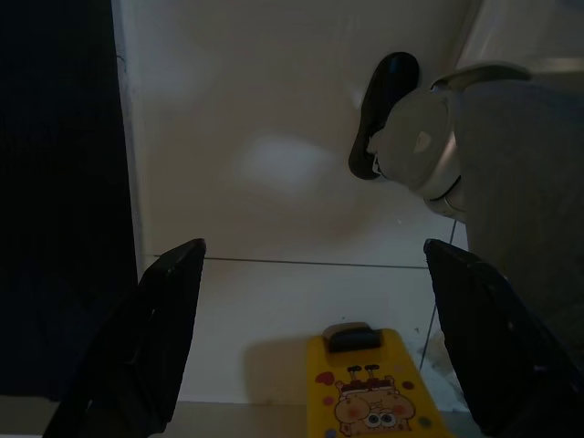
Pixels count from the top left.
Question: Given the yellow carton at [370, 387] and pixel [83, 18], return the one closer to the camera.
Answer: pixel [83, 18]

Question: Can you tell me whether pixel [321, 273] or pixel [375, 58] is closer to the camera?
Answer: pixel [375, 58]

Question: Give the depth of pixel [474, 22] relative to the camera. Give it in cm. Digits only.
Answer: 51.2

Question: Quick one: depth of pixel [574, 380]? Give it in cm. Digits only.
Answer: 6.0

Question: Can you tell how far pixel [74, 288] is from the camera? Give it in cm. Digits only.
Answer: 65.7

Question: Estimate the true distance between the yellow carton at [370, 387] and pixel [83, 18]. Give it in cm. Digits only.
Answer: 70.6

